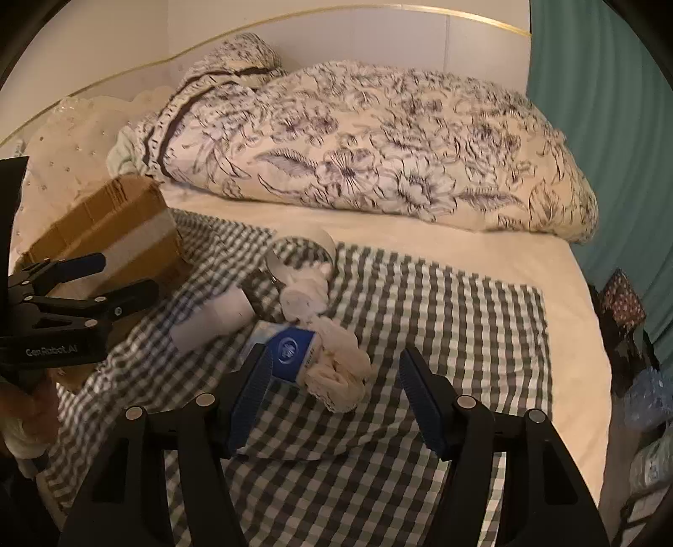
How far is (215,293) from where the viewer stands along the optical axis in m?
0.317

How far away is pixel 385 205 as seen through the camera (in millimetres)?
407

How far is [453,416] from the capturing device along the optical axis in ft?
0.215

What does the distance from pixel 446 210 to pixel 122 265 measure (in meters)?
0.468

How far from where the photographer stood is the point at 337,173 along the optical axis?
395 mm

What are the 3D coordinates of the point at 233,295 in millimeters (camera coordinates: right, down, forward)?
(-111, 13, 266)

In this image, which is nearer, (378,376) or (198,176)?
(378,376)

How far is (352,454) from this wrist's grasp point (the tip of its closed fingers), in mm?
114

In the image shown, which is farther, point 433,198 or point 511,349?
point 433,198

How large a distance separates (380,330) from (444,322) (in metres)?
0.071

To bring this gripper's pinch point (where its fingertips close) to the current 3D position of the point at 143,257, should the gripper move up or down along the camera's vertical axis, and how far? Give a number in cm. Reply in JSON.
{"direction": "up", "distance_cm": 6.8}

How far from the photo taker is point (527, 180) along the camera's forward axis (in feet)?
1.110

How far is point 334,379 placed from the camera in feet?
0.688

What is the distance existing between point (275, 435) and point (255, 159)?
1.407 ft

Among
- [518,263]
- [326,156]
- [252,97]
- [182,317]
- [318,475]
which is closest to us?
[318,475]

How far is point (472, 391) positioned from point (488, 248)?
0.821ft

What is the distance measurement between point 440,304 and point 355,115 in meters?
0.379

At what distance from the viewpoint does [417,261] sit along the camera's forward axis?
0.326m

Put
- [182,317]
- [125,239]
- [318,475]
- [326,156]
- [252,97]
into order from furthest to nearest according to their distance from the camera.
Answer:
1. [252,97]
2. [326,156]
3. [182,317]
4. [125,239]
5. [318,475]

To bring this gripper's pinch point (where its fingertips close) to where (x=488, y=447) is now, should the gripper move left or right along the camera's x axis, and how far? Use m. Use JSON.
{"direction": "right", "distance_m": 0.038}

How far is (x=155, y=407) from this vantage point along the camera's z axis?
0.197m

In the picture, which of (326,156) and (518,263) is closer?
(518,263)

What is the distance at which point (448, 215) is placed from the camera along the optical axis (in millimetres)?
389

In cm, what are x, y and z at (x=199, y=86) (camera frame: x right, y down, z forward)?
(-35.6, -51.1, 46.0)

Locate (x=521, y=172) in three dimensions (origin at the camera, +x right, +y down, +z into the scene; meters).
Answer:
(0.328, -0.195, 0.342)

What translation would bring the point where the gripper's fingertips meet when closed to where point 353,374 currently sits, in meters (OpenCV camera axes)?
(0.013, 0.042, 0.085)

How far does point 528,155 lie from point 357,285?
0.415 meters
